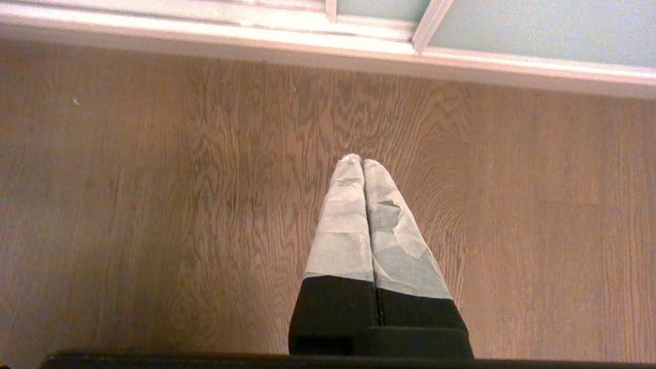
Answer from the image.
[request] Checking: how far is the spot at pixel x=423, y=194 from my camera right now in inches? Reply in plain English.
[reply] The distance from the camera to the spot at pixel x=423, y=194 is 25.2 inches.
[request] How far into the scene is the spot at pixel x=334, y=51, counting from the camera in inches? Reply in plain English.
[reply] The range from the camera to the spot at pixel x=334, y=51 is 23.4 inches.
[request] The spot at pixel x=258, y=308 closer than 16 inches to the lens?
[reply] no
[request] What depth does the camera see the spot at pixel x=481, y=265 at in inches? Reply in plain English.
[reply] The picture puts the spot at pixel x=481, y=265 at a depth of 25.1 inches.
[request] How long would a straight line from the spot at pixel x=84, y=105 to the spot at pixel x=423, y=194 be in inches? Reply in plain English.
[reply] Straight-line distance, the spot at pixel x=84, y=105 to the spot at pixel x=423, y=194: 26.7 inches.
[request] Tell me the distance from the camera to the spot at pixel x=611, y=201. Report lengths in inches. Reply in plain English.
[reply] Along the camera's viewing axis, the spot at pixel x=611, y=201 is 26.1 inches out.
